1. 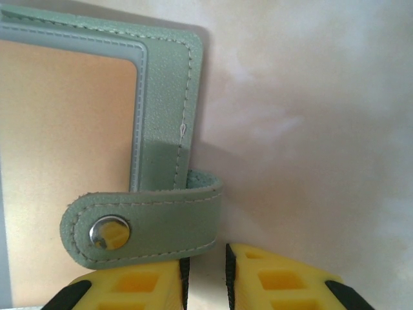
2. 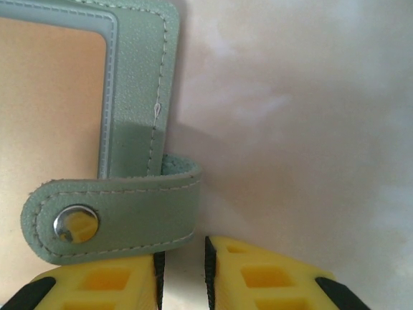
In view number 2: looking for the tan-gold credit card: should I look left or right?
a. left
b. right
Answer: a
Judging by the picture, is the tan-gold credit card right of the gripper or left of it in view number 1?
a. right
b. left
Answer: b
